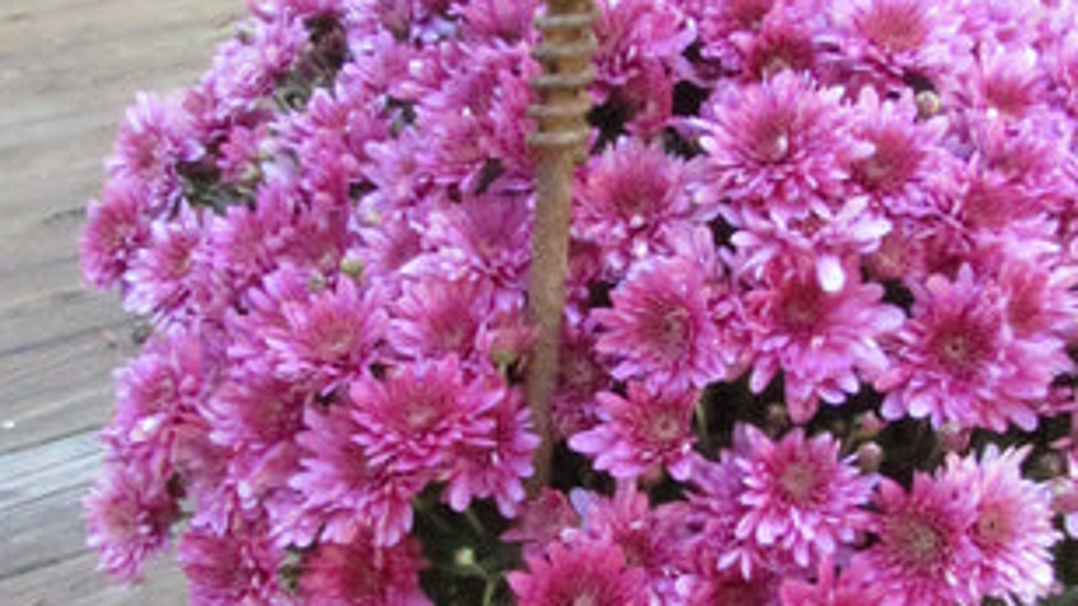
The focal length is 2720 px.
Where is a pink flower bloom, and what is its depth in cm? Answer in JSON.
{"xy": [967, 359], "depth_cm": 86.2}
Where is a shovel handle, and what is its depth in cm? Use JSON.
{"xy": [561, 64], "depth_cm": 85.7}
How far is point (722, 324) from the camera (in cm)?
85.9
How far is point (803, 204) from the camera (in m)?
0.863
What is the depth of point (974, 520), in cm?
83.8
